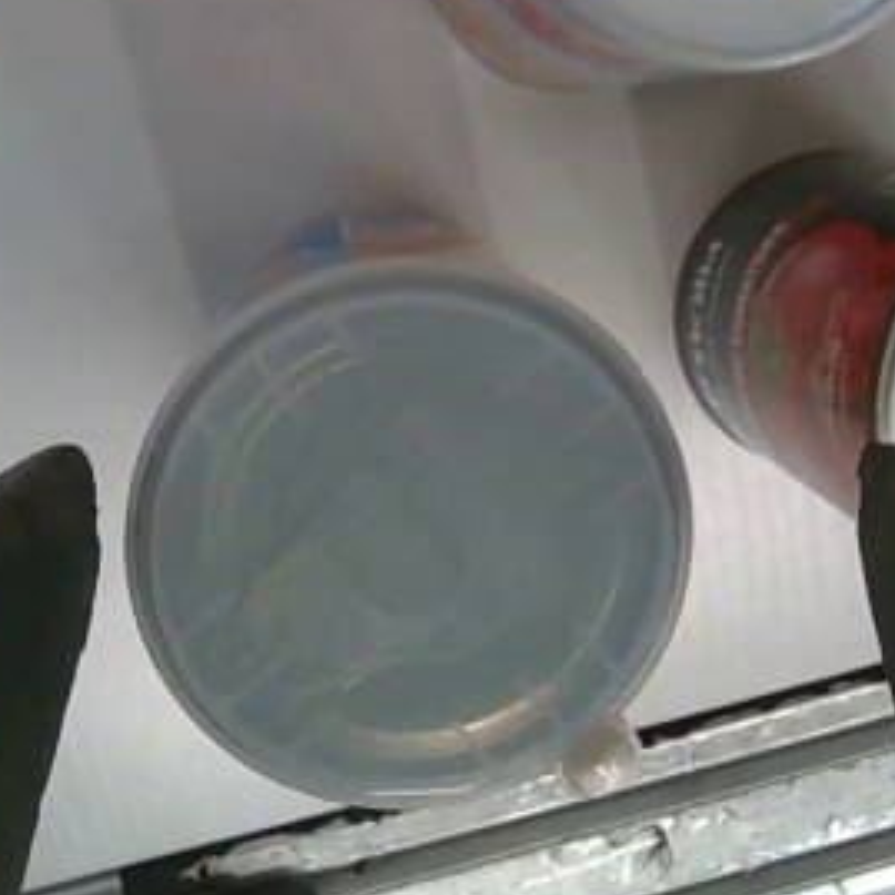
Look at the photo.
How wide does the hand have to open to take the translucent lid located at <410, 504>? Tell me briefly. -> That'd be about 65 mm.
